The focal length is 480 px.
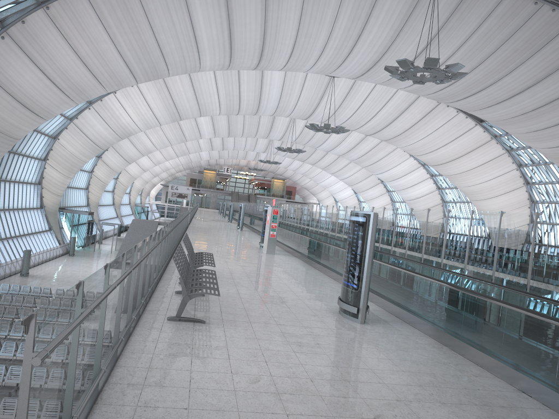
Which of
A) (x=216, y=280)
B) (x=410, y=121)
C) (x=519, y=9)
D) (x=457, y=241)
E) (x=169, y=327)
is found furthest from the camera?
(x=410, y=121)

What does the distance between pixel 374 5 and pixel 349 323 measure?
22.9m

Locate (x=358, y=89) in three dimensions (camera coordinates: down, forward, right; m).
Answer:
(-11.18, 44.95, 7.38)

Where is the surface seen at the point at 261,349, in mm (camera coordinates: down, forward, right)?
(1724, 5939, -224)

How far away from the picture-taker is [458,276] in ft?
31.7

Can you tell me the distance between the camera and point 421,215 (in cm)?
1221

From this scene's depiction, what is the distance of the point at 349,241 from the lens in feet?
28.4

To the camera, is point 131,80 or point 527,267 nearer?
point 527,267

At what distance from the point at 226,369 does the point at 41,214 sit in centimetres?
4555

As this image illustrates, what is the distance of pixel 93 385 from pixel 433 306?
225 inches

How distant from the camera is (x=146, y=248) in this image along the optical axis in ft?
23.6

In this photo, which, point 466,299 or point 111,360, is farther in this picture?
point 466,299

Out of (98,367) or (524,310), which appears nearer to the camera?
(98,367)

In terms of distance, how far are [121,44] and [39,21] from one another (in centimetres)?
423

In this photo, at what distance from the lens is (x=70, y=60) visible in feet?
87.2

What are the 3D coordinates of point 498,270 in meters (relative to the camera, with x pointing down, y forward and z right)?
(1.11, 8.86, 4.00)

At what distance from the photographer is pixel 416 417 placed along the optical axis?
442 centimetres

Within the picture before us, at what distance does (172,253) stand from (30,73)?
17684 millimetres

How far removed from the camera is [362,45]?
97.2ft

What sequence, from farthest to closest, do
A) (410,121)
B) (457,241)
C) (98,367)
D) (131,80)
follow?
(410,121) > (131,80) > (457,241) > (98,367)

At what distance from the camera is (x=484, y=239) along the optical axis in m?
9.40

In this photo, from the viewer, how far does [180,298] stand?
842cm

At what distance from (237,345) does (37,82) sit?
26.1 metres
